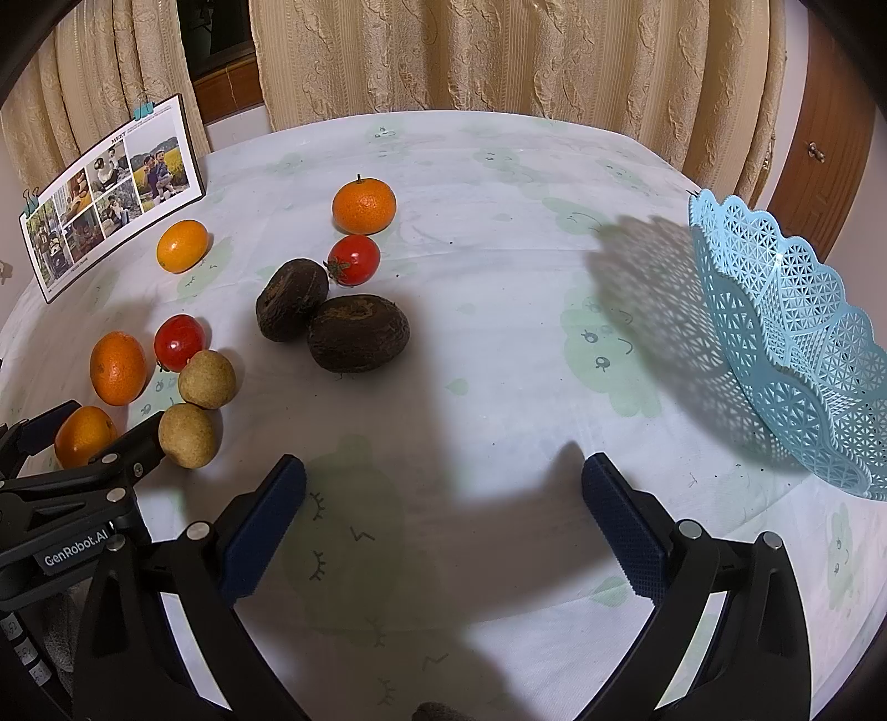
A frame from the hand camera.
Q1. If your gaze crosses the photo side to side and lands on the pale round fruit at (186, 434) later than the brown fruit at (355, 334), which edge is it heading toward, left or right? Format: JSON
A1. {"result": "left"}

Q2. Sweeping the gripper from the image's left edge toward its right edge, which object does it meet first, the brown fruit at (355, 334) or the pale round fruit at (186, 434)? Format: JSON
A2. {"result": "the pale round fruit"}

